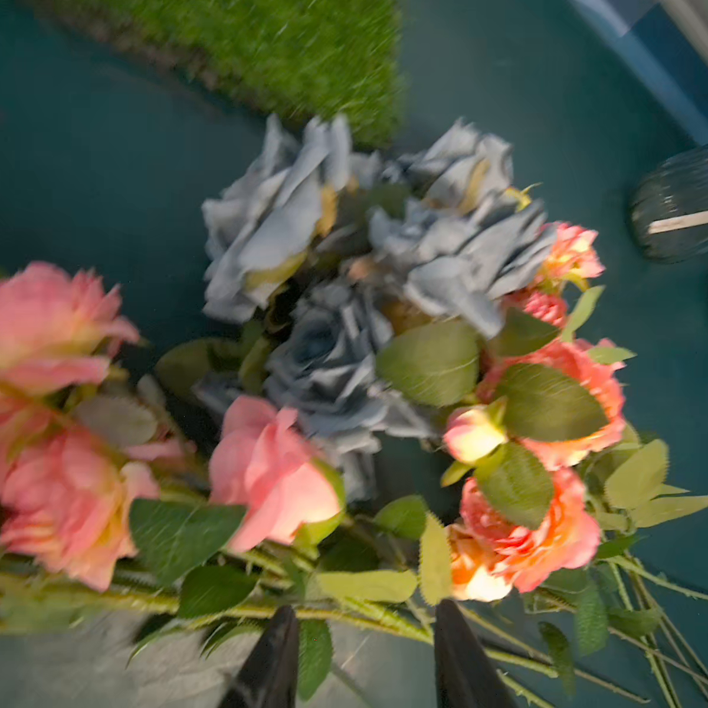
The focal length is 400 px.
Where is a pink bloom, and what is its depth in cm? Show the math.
Location: (265, 475)
Opposite edges: (232, 404), (291, 542)
Size in pixels = sqrt((291 - 232)**2 + (542 - 404)**2) = 150 px
Real size ~ 6.1 cm
Depth = focal length * real size / size in pixels = 400 * 6.1 / 150 = 16.3 cm
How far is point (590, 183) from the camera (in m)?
0.400
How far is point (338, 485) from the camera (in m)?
0.174
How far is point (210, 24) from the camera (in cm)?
22.1
